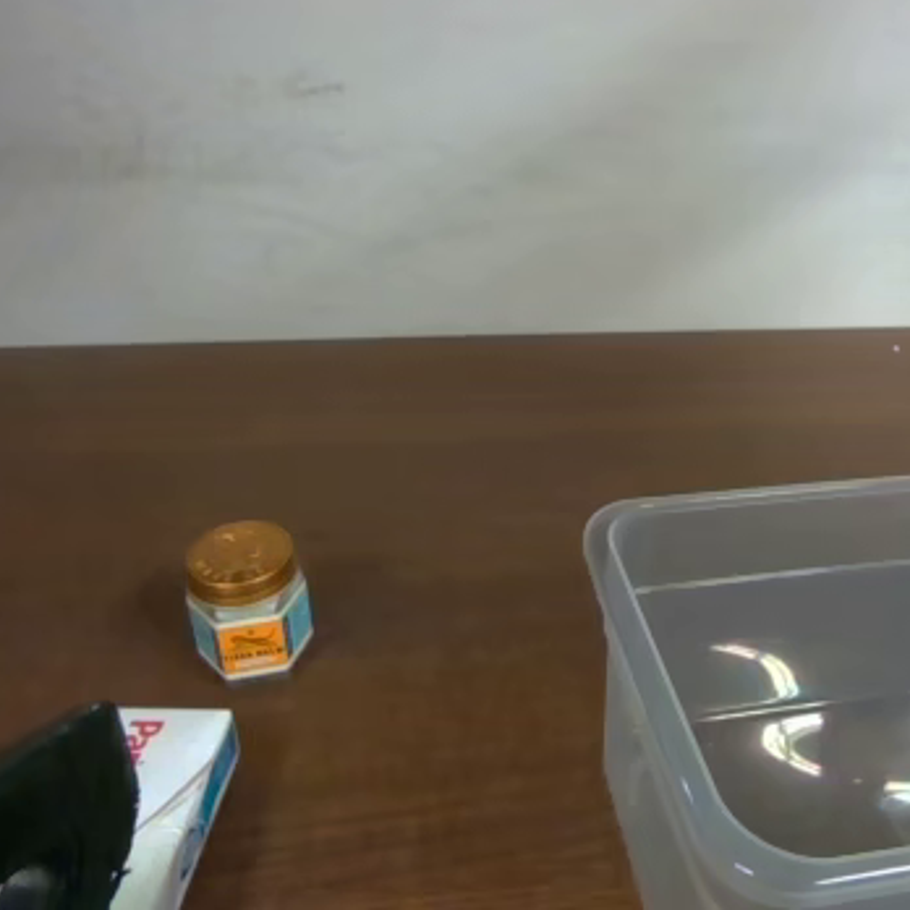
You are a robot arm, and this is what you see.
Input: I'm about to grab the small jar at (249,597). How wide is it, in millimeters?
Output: 41
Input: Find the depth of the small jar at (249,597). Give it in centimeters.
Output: 30.5
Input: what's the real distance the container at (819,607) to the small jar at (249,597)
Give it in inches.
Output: 8.0
